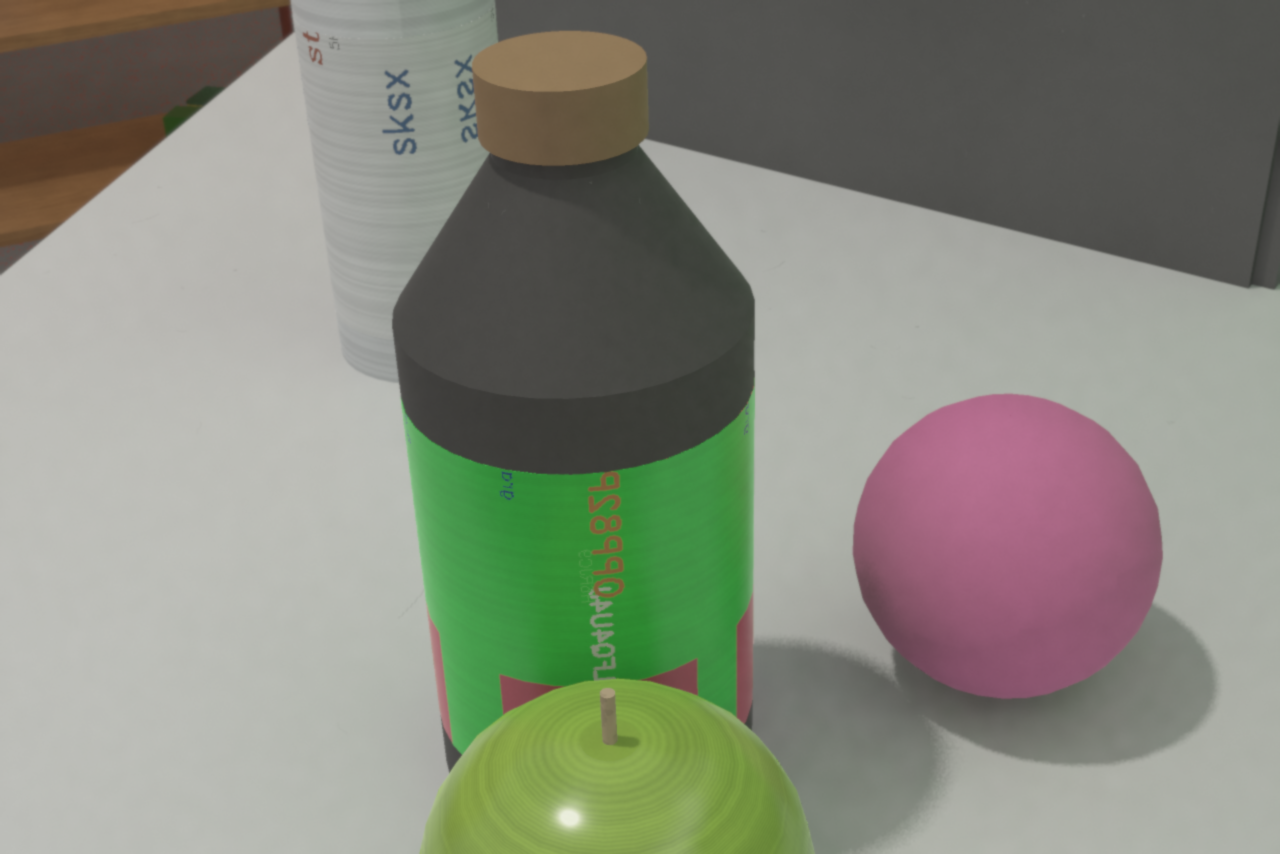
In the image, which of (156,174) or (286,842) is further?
(156,174)

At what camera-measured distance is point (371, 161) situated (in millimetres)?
465

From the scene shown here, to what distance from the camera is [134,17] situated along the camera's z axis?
2058mm

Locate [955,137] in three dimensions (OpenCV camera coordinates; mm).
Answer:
(109, -100, 576)

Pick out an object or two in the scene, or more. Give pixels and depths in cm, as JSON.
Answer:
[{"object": "bottle", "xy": [577, 405], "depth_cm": 28.4}]

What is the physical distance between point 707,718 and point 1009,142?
33.5 cm

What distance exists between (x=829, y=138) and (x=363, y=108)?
209 millimetres

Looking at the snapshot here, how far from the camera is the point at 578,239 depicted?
0.284 meters

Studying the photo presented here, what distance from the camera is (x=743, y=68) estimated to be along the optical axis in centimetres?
61.6

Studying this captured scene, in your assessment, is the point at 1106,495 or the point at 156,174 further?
the point at 156,174

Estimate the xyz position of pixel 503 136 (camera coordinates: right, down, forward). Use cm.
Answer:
(-2.3, -4.9, 28.1)

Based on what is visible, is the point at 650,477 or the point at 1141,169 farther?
the point at 1141,169

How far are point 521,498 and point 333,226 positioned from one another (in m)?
0.215

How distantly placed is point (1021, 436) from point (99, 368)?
0.985ft

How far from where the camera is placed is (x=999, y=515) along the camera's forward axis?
1.108 feet

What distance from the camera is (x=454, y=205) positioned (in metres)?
0.476

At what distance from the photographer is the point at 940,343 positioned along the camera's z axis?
20.23 inches

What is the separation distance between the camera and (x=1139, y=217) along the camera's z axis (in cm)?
54.9
